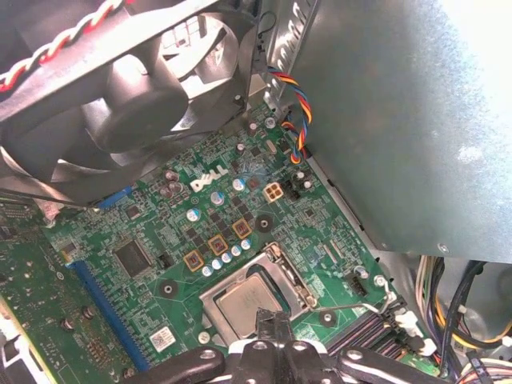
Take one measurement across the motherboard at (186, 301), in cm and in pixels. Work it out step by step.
Physical size ≈ 18.7 cm
Endpoints: (41, 357), (357, 235)
Size in the image = √((357 - 41)² + (357 - 235)²) = 339 px
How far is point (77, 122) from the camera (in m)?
0.105
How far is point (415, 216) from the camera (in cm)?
16.0
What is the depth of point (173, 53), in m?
0.134
